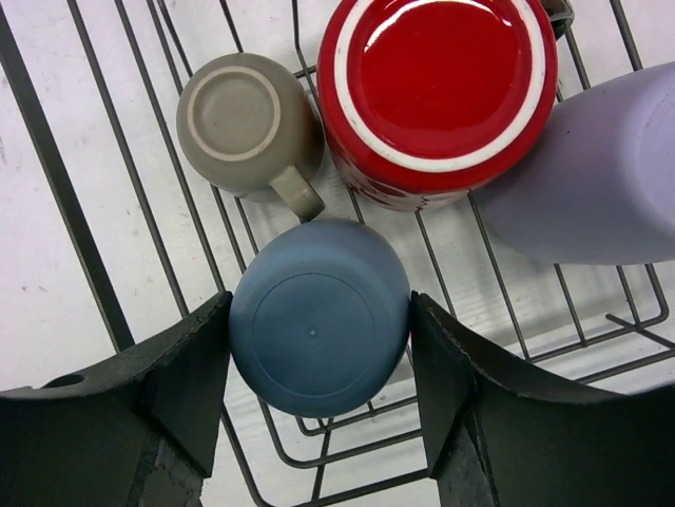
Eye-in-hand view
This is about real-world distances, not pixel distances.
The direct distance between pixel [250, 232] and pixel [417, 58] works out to 14.8 centimetres.
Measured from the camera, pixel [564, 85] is 23.4 centimetres away.
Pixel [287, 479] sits 25.7 centimetres from the camera.
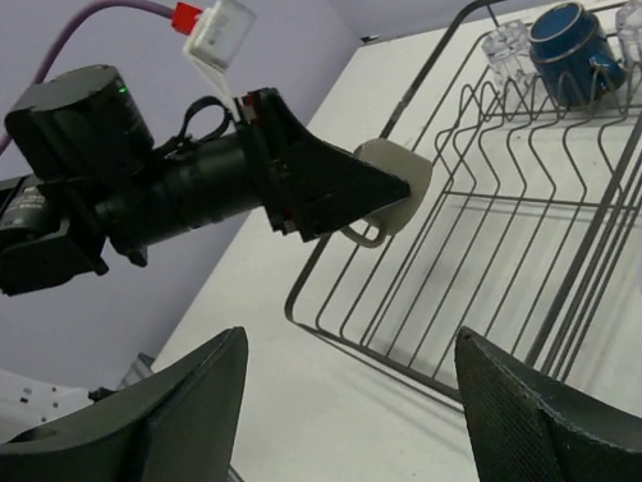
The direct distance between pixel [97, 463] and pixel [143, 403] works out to 2.0 centimetres.
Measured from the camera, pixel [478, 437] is 12.1 centimetres away.
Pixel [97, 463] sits 6.8 centimetres from the camera.
